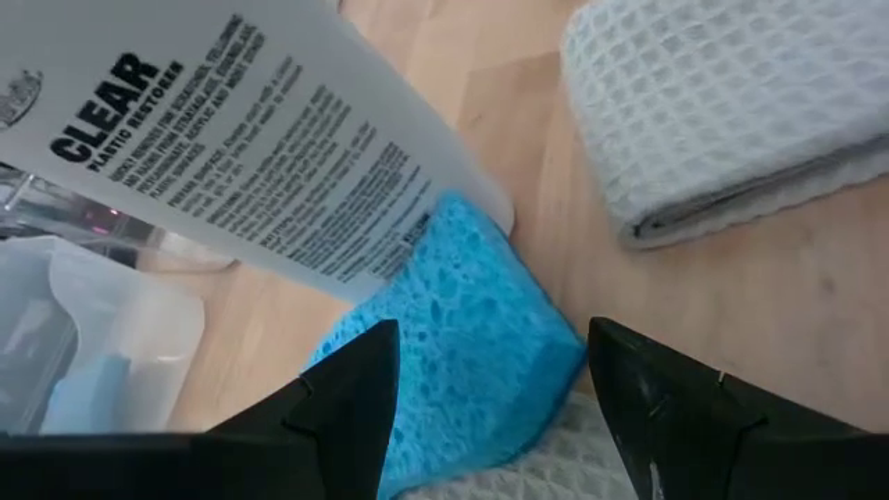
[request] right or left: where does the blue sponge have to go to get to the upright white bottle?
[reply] left
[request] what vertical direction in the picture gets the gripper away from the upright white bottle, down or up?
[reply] down
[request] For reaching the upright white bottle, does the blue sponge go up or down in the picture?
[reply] up
